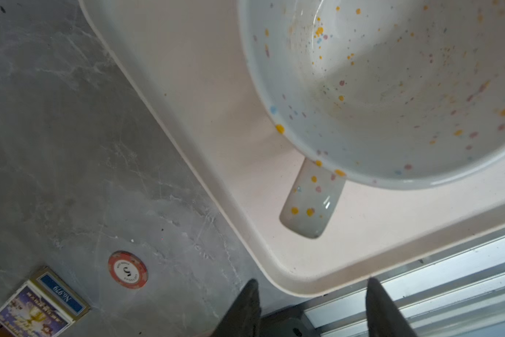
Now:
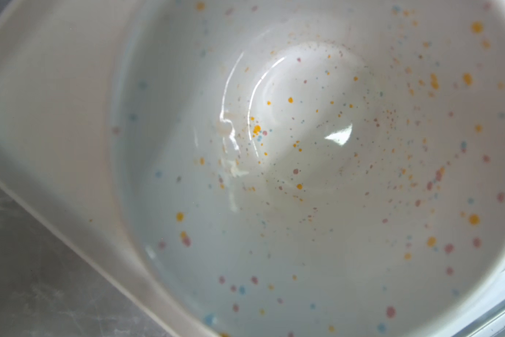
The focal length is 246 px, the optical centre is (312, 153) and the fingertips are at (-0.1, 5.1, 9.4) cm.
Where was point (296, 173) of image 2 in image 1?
[341, 85]
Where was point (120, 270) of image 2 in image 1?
[183, 141]
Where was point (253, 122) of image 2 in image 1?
[318, 23]
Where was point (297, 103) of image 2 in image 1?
[363, 16]
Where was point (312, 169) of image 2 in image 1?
[358, 85]
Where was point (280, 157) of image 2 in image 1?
[332, 65]
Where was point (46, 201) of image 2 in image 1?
[135, 69]
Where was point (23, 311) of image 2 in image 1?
[105, 163]
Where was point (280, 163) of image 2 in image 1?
[330, 71]
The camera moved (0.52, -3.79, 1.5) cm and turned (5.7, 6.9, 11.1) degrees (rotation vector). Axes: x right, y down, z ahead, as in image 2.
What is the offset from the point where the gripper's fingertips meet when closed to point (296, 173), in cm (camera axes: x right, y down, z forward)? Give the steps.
Same point in image 1: (341, 85)
Lens distortion: small, but non-square pixels can throw off triangulation
Depth by eye ≈ 13.6 cm
Right of the camera = (x - centre x) · depth / focal length = (296 - 312) · 13.6 / 246 = -0.9 cm
Down from the camera = (y - centre y) · depth / focal length = (173 - 153) · 13.6 / 246 = 1.1 cm
Offset = (right, down, depth) - fingertips = (-0.9, 1.1, 13.6) - (-0.1, 5.1, 9.4) = (-0.8, -4.0, 4.2) cm
Would the fingertips close on that exact spot? no
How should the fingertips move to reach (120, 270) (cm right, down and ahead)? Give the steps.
Same point in image 1: (183, 141)
Lens distortion: small, but non-square pixels can throw off triangulation
Depth by eye ≈ 15.1 cm
Right of the camera ≈ -11.8 cm
Down from the camera ≈ 6.8 cm
Offset = (right, down, depth) - fingertips = (-11.8, 6.8, 15.1) - (-0.1, 5.1, 9.4) = (-11.7, 1.7, 5.7) cm
Would the fingertips close on that exact spot? no
